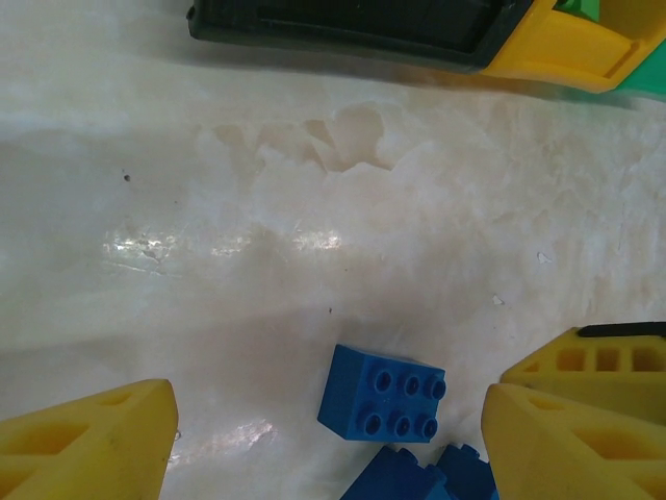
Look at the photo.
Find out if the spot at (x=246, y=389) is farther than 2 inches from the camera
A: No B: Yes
B
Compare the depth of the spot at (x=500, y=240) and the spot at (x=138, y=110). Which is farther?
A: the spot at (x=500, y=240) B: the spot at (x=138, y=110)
A
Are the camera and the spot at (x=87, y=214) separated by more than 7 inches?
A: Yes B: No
B
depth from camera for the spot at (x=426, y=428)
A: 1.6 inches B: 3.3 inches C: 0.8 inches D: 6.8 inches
D
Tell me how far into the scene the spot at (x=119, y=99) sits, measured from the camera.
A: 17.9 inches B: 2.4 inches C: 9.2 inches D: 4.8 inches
D
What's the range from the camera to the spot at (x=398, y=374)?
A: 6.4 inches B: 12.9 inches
A
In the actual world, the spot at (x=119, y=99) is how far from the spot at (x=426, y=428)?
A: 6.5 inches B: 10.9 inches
A
